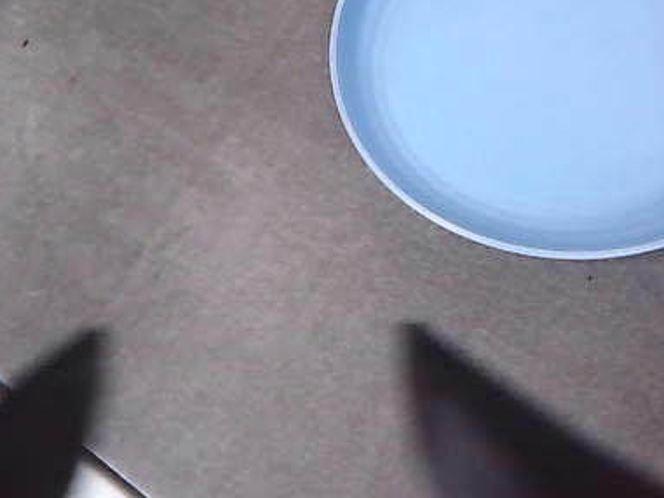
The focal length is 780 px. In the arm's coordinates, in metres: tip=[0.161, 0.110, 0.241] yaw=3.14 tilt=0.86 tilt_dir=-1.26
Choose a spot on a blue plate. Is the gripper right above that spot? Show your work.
Blue plate: pixel (562, 60)
Spot straight below the gripper: (433, 460)
Gap right in the picture ~ 0.073 m
Gap up in the picture ~ 0.168 m
Picture right, in the arm's axes = (cos(yaw), sin(yaw)) = (cos(3.14), sin(3.14)) = (-1.000, 0.002)
Picture up, in the arm's axes = (-sin(yaw), cos(yaw)) = (-0.002, -1.000)
Move = gap right * picture right + gap up * picture up = 0.073 * (-1.000, 0.002) + 0.168 * (-0.002, -1.000) = (-0.073, -0.168) m
New position = tip + move = (0.161, 0.110) + (-0.073, -0.168) = (0.088, -0.058) m
Distance to move = sqrt((-0.073)**2 + (-0.168)**2) = 0.183 m
Lined up (within 0.02 m)? 0.183 >= 0.02, so no
